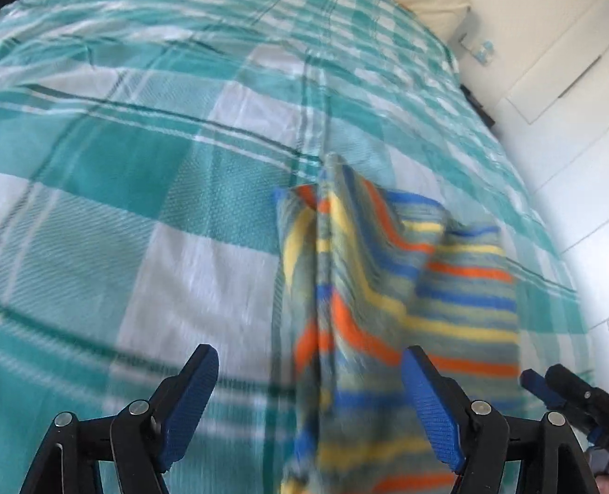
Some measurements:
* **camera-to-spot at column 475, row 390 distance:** 5.6 inches.
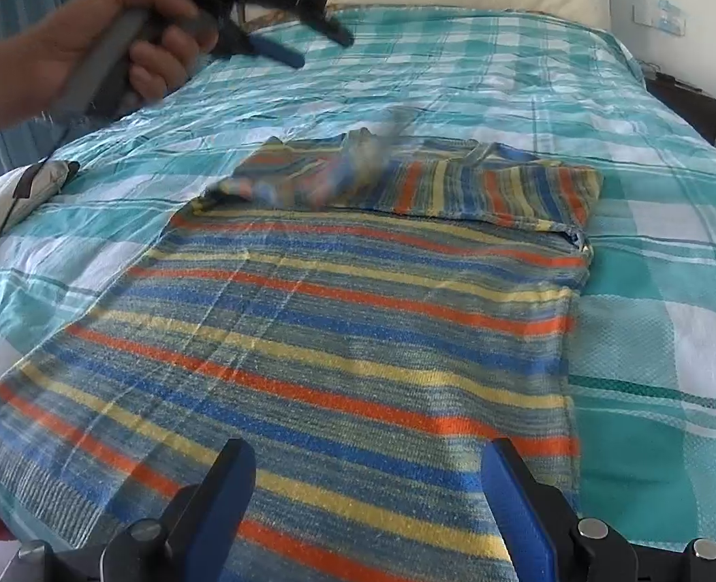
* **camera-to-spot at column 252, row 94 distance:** 41.9 inches.
